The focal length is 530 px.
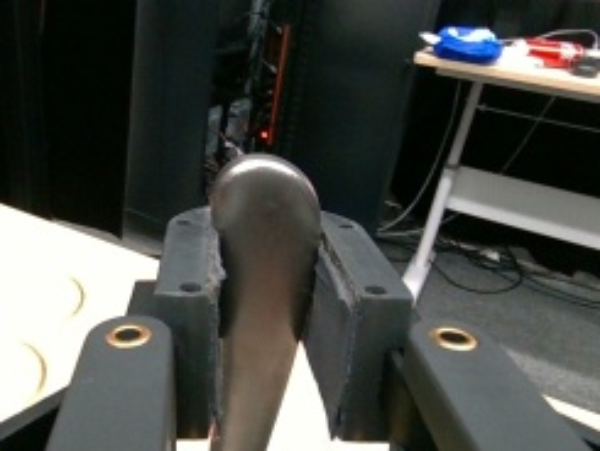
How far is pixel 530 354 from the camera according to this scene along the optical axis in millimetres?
1578

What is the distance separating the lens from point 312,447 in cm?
35.5

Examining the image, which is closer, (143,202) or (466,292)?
(143,202)

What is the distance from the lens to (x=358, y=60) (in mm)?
1652

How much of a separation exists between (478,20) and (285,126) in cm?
71.0

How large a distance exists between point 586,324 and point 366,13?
1.150 metres

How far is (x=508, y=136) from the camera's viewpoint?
181.0cm

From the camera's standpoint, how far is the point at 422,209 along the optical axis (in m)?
2.024

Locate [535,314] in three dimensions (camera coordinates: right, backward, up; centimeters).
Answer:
(71.6, -176.5, -27.8)

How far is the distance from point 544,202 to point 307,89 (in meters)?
0.841

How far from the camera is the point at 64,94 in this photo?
53.55 inches

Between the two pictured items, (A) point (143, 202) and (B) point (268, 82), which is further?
(B) point (268, 82)

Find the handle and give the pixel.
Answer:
[255, 349]

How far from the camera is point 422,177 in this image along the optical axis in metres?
2.000

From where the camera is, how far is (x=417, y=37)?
1418mm

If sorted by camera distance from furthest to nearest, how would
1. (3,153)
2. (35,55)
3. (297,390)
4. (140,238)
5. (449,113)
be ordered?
(449,113) > (140,238) > (3,153) > (35,55) > (297,390)

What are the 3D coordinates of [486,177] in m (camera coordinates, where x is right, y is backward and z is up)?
(0.555, -1.723, 0.144)

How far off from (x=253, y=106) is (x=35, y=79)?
81.8 centimetres
